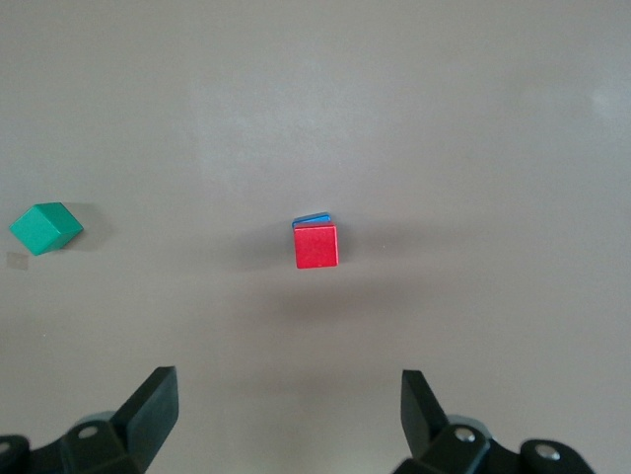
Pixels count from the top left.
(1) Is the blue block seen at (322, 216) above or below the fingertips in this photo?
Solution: Above
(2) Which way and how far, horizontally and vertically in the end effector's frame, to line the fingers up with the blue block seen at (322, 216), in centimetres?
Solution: Right: 2.0 centimeters / up: 4.9 centimeters
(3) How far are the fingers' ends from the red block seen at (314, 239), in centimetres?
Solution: About 28.7 centimeters
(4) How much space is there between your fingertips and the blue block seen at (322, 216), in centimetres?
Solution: About 34.0 centimeters
